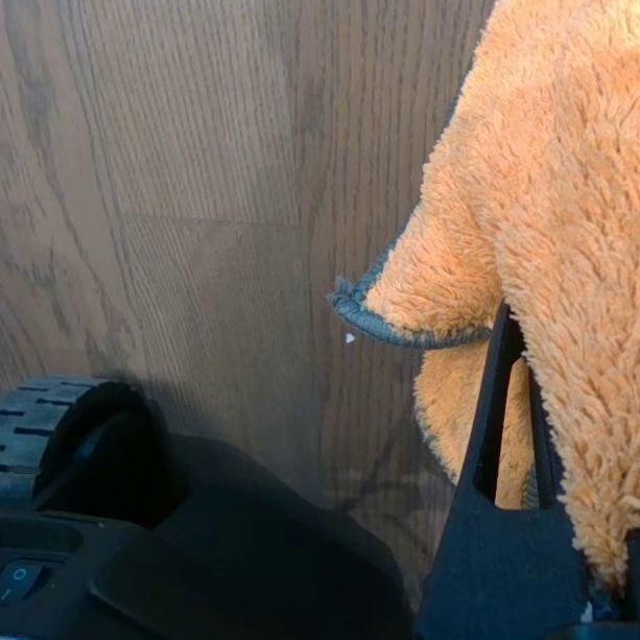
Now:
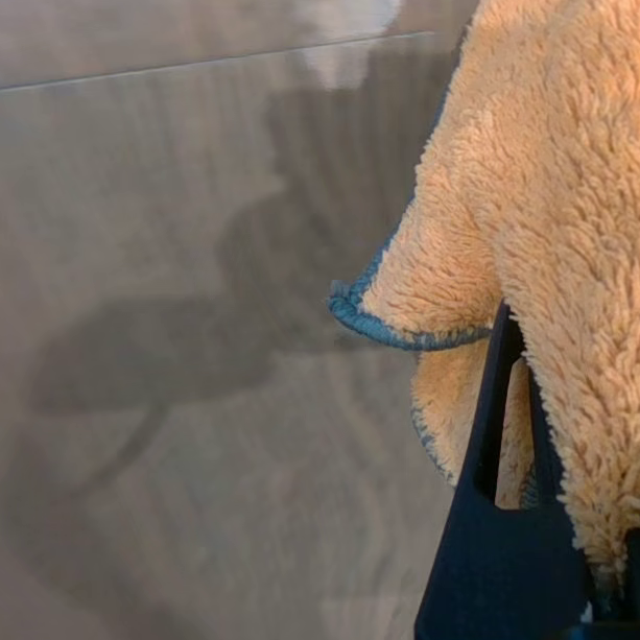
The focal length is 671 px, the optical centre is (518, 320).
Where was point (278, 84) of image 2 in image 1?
out of view
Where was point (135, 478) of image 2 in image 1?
out of view
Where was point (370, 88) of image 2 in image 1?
out of view
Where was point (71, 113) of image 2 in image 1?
out of view
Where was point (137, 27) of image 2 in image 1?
out of view
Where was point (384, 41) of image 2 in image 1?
out of view
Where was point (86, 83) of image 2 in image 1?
out of view
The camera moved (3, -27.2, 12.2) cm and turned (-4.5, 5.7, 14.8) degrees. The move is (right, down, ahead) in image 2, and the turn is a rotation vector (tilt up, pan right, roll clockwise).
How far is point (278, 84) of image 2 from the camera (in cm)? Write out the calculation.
In image 1: out of view, so can't triangulate
Depth by eye ≈ 19.7 cm
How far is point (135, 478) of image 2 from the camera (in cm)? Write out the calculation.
In image 1: out of view, so can't triangulate
Depth by eye ≈ 25.1 cm
